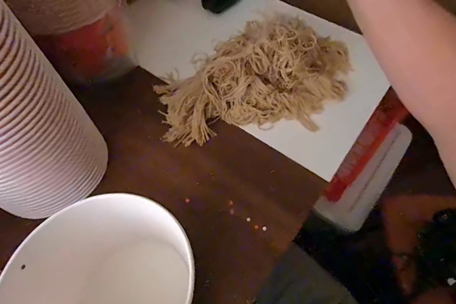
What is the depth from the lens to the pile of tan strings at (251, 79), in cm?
48.5
